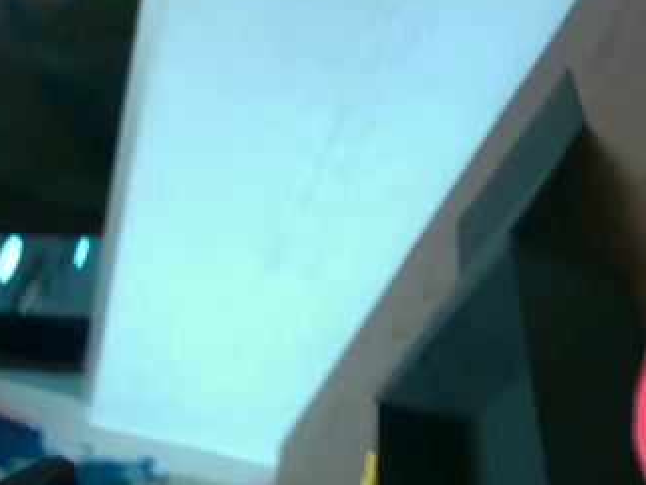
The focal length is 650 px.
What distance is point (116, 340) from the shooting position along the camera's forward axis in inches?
43.51

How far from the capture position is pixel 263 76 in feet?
2.28

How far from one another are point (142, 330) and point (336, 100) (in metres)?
0.56

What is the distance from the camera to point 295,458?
1052mm

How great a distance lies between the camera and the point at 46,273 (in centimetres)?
118.9

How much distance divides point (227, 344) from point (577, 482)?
83.1 cm

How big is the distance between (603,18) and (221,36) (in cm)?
36.8

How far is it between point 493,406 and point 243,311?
567 mm

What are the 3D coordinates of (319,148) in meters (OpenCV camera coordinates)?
(-0.002, -0.107, 0.744)

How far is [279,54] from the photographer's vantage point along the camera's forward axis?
67.3 centimetres

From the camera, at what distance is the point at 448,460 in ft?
1.55

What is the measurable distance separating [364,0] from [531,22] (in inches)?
6.21

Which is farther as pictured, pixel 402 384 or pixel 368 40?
pixel 368 40

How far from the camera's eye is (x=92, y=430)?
1.32 m

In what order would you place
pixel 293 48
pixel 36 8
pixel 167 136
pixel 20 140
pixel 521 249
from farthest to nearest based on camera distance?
pixel 20 140 → pixel 36 8 → pixel 167 136 → pixel 293 48 → pixel 521 249

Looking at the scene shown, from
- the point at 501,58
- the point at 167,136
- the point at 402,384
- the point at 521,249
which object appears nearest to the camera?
the point at 521,249

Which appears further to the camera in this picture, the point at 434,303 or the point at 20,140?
the point at 20,140

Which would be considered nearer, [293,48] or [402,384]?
[402,384]

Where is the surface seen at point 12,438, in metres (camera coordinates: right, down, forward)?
(-0.585, 0.374, 1.267)

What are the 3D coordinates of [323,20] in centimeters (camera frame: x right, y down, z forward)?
(0.2, -21.5, 63.9)

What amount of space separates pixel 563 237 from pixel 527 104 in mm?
187

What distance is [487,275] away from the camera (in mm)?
376

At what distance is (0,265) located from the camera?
47.14 inches
